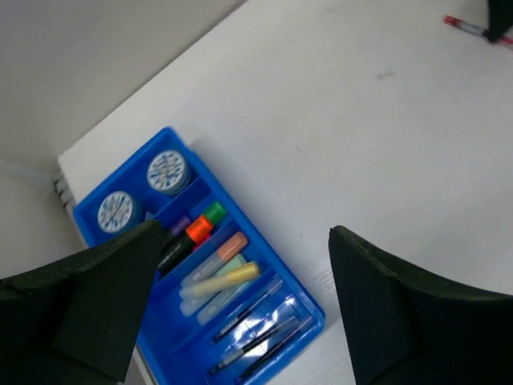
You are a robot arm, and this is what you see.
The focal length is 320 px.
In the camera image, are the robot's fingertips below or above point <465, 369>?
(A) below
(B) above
B
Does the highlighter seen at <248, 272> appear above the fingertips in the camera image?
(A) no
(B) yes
A
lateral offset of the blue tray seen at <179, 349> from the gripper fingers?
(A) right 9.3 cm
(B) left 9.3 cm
B
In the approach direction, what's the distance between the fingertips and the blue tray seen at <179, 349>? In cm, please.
2.0 cm
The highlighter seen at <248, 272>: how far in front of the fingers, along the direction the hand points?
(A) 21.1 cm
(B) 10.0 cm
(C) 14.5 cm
B
